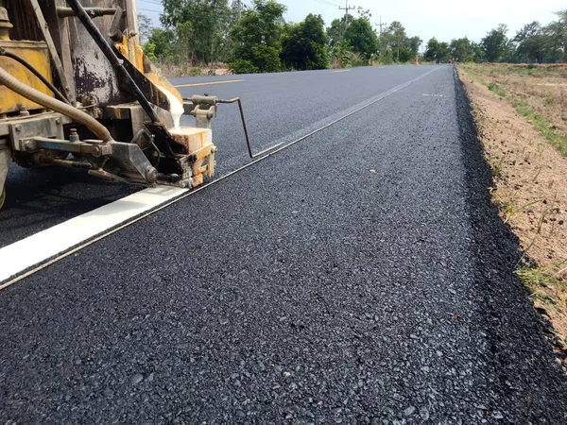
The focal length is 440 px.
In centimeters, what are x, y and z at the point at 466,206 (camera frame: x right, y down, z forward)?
(153, -5, 372)

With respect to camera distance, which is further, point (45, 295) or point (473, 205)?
point (473, 205)

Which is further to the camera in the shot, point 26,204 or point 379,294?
point 26,204

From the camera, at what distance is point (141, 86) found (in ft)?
11.5

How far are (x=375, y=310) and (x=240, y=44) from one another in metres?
34.3

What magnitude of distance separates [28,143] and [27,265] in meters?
0.75

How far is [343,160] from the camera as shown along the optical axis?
5.14 m

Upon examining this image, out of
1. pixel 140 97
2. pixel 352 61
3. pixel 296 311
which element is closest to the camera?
pixel 296 311

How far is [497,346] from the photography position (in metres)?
1.96

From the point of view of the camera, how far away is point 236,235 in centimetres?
300

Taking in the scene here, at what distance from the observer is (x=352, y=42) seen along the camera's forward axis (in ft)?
201

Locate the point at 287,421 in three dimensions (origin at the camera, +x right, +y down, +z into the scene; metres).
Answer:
(0.01, 0.73, 1.54)

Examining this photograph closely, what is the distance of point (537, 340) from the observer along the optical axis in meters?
2.02

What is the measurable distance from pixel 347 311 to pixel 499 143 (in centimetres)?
622

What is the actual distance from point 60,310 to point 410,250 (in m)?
2.02

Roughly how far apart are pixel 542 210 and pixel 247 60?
28773mm

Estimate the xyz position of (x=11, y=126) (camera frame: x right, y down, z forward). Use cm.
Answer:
(-159, -51, 261)

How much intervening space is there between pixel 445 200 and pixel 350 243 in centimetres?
135

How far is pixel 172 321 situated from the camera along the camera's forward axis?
2.06 meters

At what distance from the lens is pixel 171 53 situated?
97.1 feet

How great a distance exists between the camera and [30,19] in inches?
111

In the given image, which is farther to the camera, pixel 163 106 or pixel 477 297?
pixel 163 106

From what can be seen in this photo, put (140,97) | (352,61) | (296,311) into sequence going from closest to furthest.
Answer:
(296,311) < (140,97) < (352,61)
